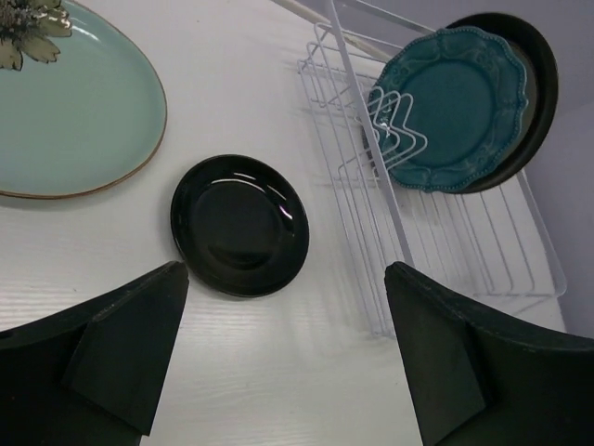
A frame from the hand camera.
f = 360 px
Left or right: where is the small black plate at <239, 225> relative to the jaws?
left
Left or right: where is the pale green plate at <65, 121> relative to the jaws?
left
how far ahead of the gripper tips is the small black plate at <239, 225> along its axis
approx. 15.6 centimetres
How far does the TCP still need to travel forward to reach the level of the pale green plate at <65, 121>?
approx. 18.6 centimetres
